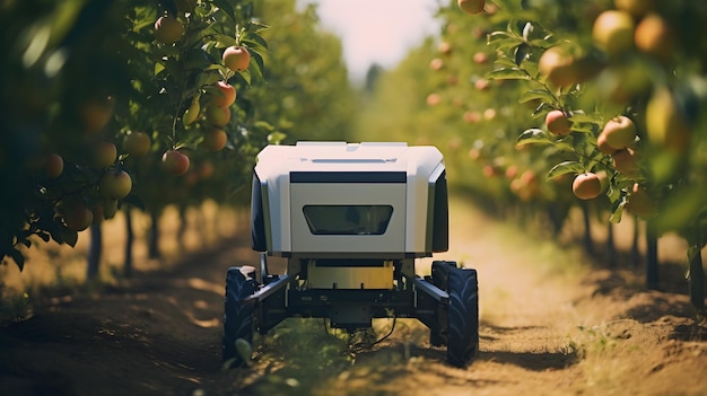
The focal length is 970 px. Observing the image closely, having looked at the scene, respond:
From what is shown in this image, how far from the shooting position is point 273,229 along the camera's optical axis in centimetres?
677

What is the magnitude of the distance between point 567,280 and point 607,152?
22.4 ft

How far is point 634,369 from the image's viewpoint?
649 centimetres

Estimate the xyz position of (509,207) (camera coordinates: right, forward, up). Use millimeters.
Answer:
(3700, 23047, -214)

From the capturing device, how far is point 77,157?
6.71 meters

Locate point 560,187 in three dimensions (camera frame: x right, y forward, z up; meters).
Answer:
(2.46, 11.55, 0.12)

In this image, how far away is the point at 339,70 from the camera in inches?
1085

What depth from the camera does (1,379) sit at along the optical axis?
568 centimetres

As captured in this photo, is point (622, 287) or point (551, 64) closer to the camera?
point (551, 64)

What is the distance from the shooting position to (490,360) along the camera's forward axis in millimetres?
6965

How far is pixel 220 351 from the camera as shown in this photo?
8.05 meters

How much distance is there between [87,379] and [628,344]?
3.82m

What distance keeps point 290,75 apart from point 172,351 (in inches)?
418

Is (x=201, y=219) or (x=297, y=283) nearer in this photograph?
(x=297, y=283)

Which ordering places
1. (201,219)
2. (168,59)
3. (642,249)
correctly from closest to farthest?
(168,59) → (642,249) → (201,219)

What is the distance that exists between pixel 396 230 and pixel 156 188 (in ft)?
24.7

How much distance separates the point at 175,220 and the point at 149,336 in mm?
19426

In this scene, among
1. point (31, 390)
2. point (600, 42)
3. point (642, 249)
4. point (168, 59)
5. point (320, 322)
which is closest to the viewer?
point (600, 42)

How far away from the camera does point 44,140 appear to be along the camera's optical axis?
17.1 feet

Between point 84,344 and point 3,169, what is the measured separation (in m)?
3.03

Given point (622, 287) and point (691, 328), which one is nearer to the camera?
point (691, 328)

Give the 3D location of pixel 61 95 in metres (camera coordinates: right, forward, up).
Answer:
(-1.35, 4.50, 0.48)

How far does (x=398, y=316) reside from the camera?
701cm
